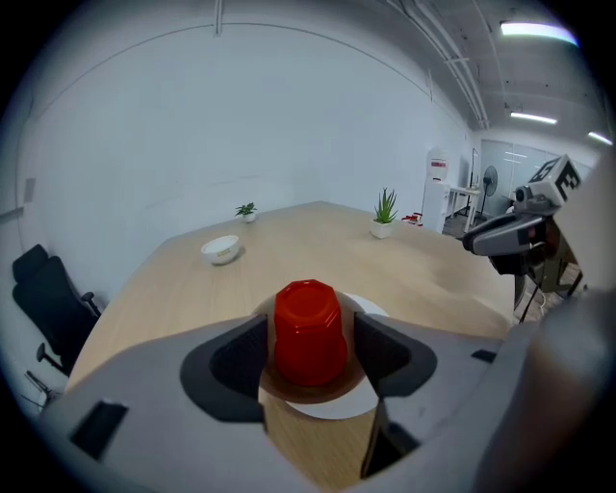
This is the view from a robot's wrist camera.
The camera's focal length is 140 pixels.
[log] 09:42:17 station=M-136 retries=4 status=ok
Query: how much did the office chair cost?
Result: can't tell the price of the chair from a photo.
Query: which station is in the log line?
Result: station M-136
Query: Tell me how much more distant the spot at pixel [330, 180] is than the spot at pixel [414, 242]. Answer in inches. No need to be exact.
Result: 26
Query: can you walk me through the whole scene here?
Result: a gripper is holding a red cup-like object over a light wooden table, with something round and white beneath it. further back on the table there's a white bowl and two small potted plants, with a black office chair off to the left. behind it all is a plain white wall, and the right side opens onto a room with ceiling lights and a standing fan.
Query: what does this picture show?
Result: it's a fisheye view of a gripper with a red object between its jaws, above a wooden table in an office-like room.
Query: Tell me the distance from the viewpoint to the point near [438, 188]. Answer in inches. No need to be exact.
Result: 61
